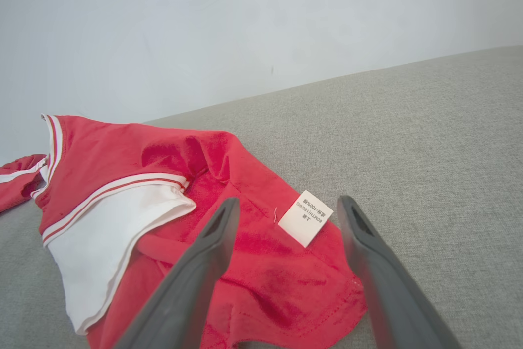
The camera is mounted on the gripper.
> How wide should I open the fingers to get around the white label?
I'd put it at 0.026 m.
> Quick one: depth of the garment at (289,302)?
0.138 m or so.
